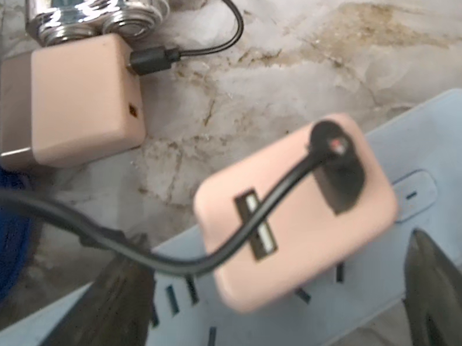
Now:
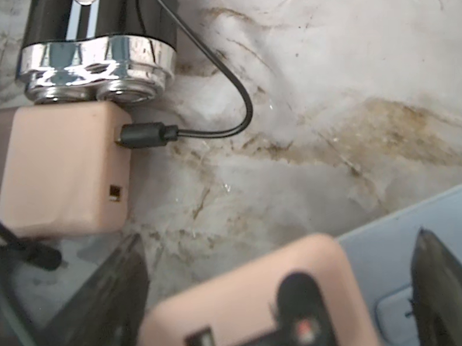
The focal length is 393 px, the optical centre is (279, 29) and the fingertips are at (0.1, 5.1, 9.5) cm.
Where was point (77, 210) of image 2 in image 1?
[104, 123]
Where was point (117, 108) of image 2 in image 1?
[122, 40]
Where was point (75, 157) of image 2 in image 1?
[94, 81]
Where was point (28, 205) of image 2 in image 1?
[59, 127]
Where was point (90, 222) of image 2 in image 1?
[117, 131]
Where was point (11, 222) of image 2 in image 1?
[47, 143]
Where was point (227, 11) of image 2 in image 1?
out of view
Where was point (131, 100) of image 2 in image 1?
[134, 32]
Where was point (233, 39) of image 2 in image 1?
out of view
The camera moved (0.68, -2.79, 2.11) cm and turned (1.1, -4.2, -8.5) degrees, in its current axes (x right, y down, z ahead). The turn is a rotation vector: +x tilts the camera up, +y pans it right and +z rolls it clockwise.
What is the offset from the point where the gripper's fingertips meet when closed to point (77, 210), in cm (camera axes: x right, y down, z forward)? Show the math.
Same point in image 1: (104, 123)
Lens distortion: small
Corrected for the turn = (104, 123) rotated by (-1.1, 4.2, 8.5) degrees = (125, 104)
Parallax in y = 104 - 210 = -106 px
Pixels from centre = 104 - 29 = 75 px
Depth = (focal length * move down - pixels from centre * move ahead) / parallax = (393 * (-2.79) - 75 * 2.11) / (-106) = (-1096.47 - 158.25) / (-106) = -1254.72 / (-106) = 11.8 cm
Right of the camera ≈ -6.0 cm
Down from the camera ≈ 5.1 cm
From the fingertips = (right, down, depth) - fingertips = (-6.0, 5.1, 11.8) - (0.1, 5.1, 9.5) = (-6.1, 0.0, 2.3) cm
Would the fingertips close on that exact spot? no
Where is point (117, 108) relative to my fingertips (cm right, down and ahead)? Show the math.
Same point in image 1: (122, 40)
Lens distortion: small
Corrected for the turn = (122, 40) rotated by (-1.1, 4.2, 8.5) degrees = (154, 27)
Parallax in y = 27 - 108 = -81 px
Pixels from centre = 27 - 29 = -2 px
Depth = (focal length * move down - pixels from centre * move ahead) / parallax = (393 * (-2.79) - (-2) * 2.11) / (-81) = (-1096.47 - (-4.22)) / (-81) = -1092.25 / (-81) = 13.5 cm
Right of the camera = (x - centre x) * depth / focal length = (117 - 279) * 13.5 / 393 = -5.6 cm
Down from the camera = (y - centre y) * depth / focal length = (108 - 29) * 13.5 / 393 = 2.7 cm
From the fingertips = (right, down, depth) - fingertips = (-5.6, 2.7, 13.5) - (0.1, 5.1, 9.5) = (-5.7, -2.4, 4.0) cm
Would the fingertips close on that exact spot? no
